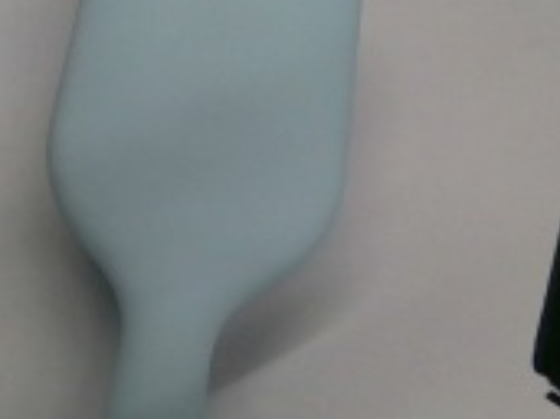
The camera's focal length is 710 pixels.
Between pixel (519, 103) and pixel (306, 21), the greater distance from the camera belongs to pixel (519, 103).
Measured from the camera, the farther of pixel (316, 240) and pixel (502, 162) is pixel (502, 162).
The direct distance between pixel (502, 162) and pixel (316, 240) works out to 8.8 centimetres.
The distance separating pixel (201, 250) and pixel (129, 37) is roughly 5.3 centimetres.
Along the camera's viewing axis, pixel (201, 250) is 15.6 centimetres out.
